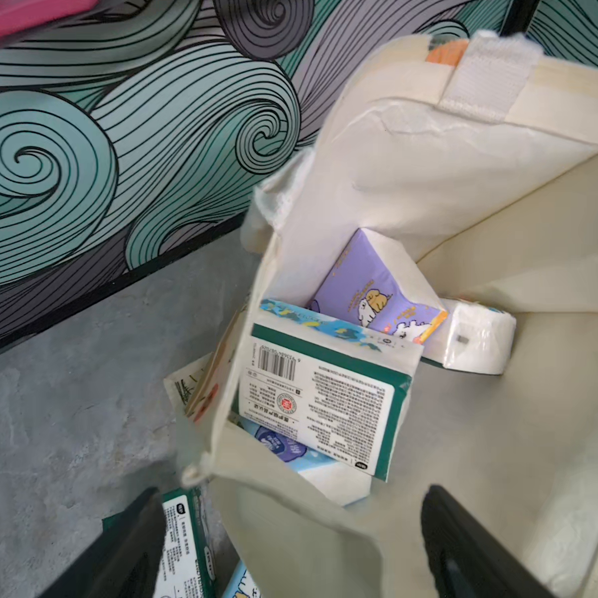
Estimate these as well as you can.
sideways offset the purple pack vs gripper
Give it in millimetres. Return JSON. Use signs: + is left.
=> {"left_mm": -52}
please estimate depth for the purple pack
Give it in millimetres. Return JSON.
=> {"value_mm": 213}
